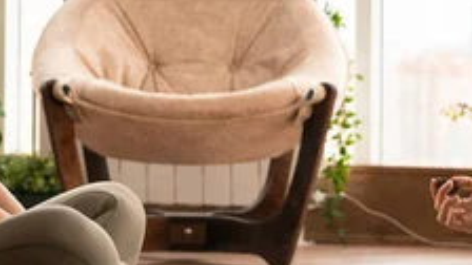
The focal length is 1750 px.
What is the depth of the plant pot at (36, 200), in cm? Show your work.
Edge pixels: (16, 198), (59, 193)
Actual span: about 14.0 cm
Span in pixels = sqrt((59 - 16)^2 + (198 - 193)^2) = 43 px
Distance from the camera = focal length * actual span / span in pixels = 1750 * 14.0 / 43 = 569.8 cm
